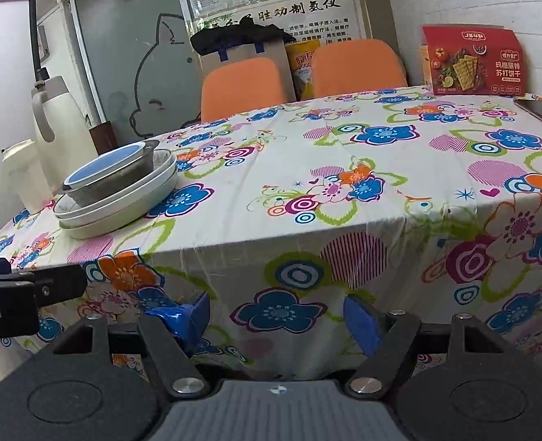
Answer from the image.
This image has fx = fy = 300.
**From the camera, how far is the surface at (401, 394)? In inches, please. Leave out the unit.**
2.0

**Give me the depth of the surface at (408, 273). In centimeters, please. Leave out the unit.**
23.0

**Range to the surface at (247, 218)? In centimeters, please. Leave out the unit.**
26.0

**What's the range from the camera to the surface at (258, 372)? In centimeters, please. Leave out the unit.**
31.9

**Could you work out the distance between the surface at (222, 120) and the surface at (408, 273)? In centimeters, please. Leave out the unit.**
62.1

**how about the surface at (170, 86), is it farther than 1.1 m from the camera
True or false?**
true

